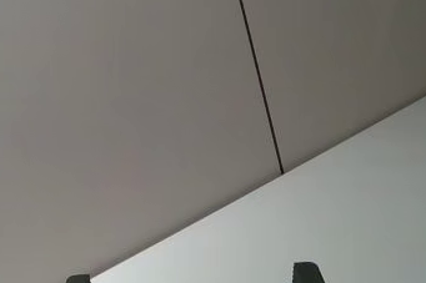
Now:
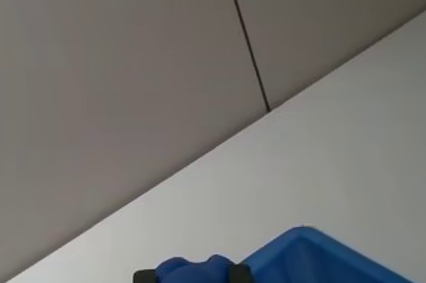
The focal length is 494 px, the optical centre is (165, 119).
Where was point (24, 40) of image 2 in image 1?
[59, 89]
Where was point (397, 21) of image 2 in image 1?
[410, 98]
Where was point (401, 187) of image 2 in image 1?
[405, 256]
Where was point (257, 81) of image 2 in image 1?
[272, 144]
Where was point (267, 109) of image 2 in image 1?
[281, 171]
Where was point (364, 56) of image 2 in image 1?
[376, 129]
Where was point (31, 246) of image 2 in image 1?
out of view
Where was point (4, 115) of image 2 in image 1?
[33, 156]
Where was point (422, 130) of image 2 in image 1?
out of view
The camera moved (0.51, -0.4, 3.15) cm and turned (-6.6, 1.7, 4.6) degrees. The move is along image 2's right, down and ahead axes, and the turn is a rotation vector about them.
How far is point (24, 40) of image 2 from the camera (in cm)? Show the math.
Same point in image 1: (59, 89)
Lens distortion: small
With the camera's turn undone = (59, 89) rotated by (6.6, -1.7, -4.6) degrees = (38, 40)
Disparity in x = 38 - 24 = 14 px
Pixels from centre = 38 - 165 = -127 px
Depth = (focal length · move right - pixels from centre · move ahead) / disparity = (494 · 0.51 - (-127) · 3.15) / 14 = (251.94 - (-400.05)) / 14 = 651.99 / 14 = 46.6 cm
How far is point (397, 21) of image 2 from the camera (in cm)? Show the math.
Same point in image 1: (410, 98)
Lens distortion: small
With the camera's turn undone = (410, 98) rotated by (6.6, -1.7, -4.6) degrees = (390, 22)
Disparity in x = 390 - 397 = -7 px, too small to triangulate
Estimated depth ≈ 72.0 cm
